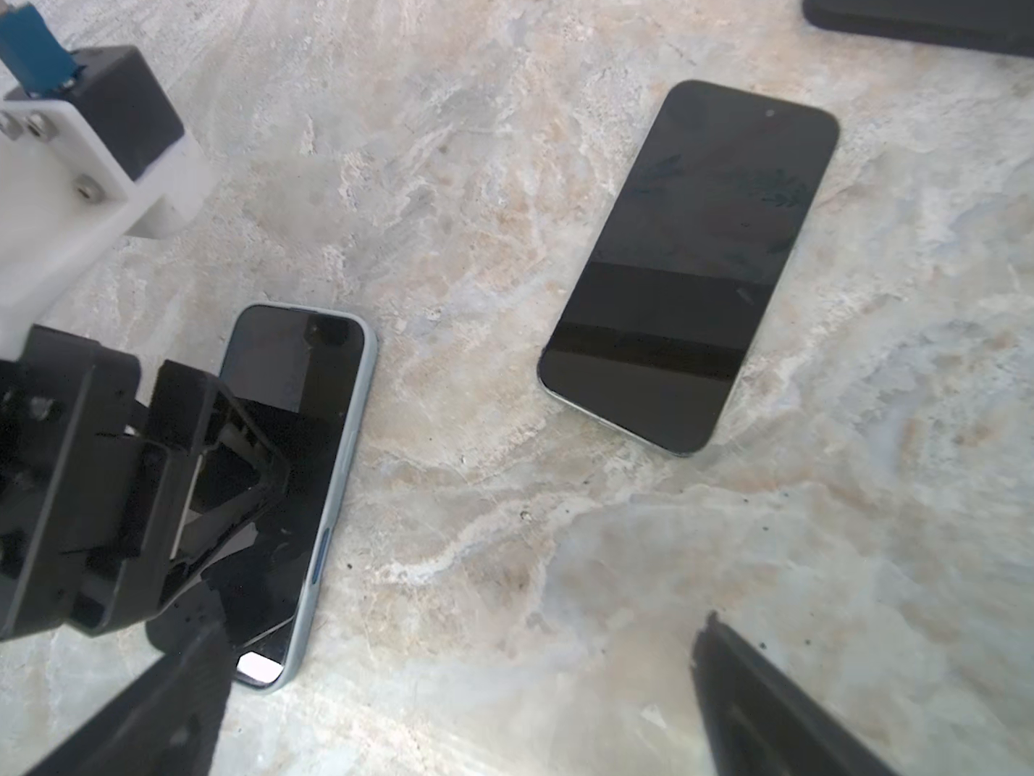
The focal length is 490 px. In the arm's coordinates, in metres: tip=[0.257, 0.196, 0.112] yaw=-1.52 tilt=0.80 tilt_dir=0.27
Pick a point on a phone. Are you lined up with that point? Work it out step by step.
Phone: at (645, 351)
Where the gripper would land if lowered straight down: (515, 595)
Gap right in the image ≈ 0.056 m
Gap up in the image ≈ 0.084 m
Image right, in the arm's axes = (cos(yaw), sin(yaw)) = (cos(-1.52), sin(-1.52)) = (0.051, -0.999)
Image up, in the arm's axes = (-sin(yaw), cos(yaw)) = (0.999, 0.051)
Move = gap right * image right + gap up * image up = 0.056 * (0.051, -0.999) + 0.084 * (0.999, 0.051) = (0.087, -0.052) m
Target = tip + move = (0.257, 0.196) + (0.087, -0.052) = (0.344, 0.144) m
Distance to move = sqrt(0.087^2 + (-0.052)^2) = 0.101 m
Lined up (within 0.02 m)? 0.101 >= 0.02, so no
